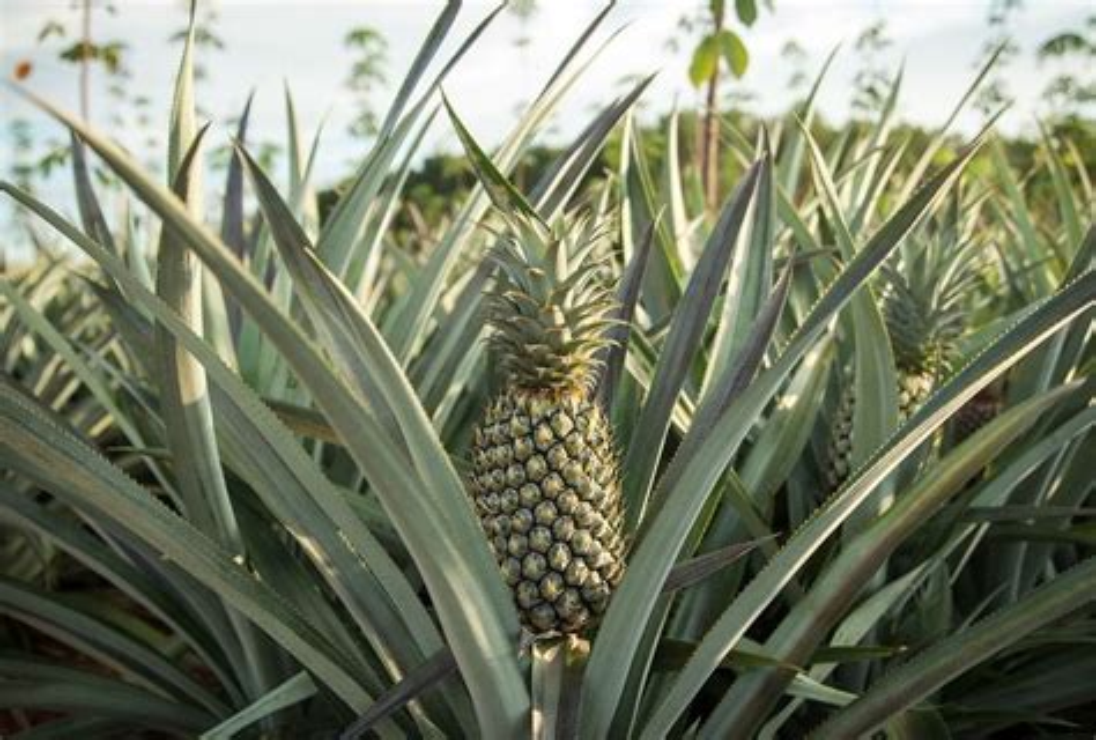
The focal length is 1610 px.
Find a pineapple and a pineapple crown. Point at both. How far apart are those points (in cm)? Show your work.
Pineapple: pixel (549, 426), depth ≈ 118.0 cm
Pineapple crown: pixel (551, 304), depth ≈ 116.9 cm
Offset across the image ≈ 9.0 cm
Depth offset = 118.0 − 116.9 = 1.1 cm
Total distance = √(offset across the image² + depth offset²) = √(9.0² + 1.1²) = 9.1 cm
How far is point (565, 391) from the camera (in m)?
1.20
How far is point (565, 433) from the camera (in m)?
1.18
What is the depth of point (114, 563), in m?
1.47
